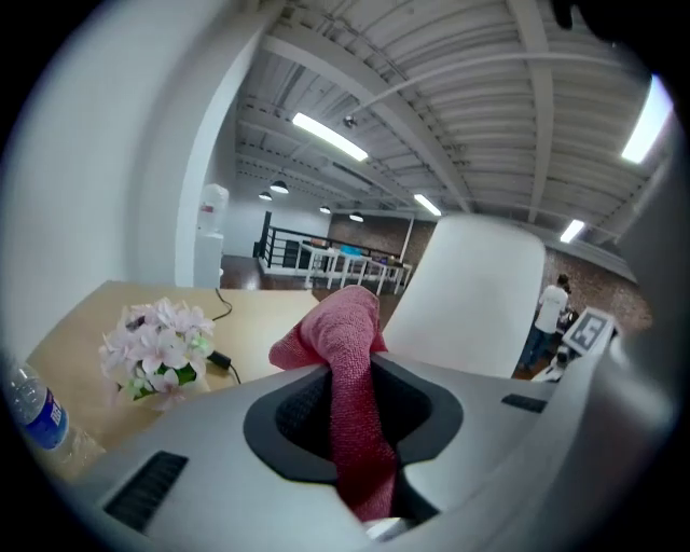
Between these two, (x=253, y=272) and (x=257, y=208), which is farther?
(x=257, y=208)

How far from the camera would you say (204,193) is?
45.98 inches

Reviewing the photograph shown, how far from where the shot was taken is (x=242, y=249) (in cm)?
456.5

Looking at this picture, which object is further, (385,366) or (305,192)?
(305,192)

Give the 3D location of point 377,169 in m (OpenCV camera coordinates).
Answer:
(0.820, -2.652, 3.746)

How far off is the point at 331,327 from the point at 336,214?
18.261 ft

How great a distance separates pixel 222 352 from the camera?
0.343 meters

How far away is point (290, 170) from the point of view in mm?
4276

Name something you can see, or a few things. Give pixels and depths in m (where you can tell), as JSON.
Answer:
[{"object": "cloth", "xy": [345, 335], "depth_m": 0.096}, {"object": "shade", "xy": [474, 292]}]

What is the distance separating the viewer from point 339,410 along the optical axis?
7.9 centimetres

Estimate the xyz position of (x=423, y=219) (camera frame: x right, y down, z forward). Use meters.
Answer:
(2.532, -1.740, 4.902)

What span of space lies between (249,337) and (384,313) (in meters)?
2.672

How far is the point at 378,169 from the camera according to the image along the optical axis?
3.732 m

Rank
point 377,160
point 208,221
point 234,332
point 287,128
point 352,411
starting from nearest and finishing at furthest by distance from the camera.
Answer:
point 352,411
point 234,332
point 208,221
point 287,128
point 377,160

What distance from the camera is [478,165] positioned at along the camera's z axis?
208.8cm

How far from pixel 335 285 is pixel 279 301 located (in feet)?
9.984

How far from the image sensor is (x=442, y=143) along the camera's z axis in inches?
78.90

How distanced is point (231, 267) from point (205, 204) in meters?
2.387
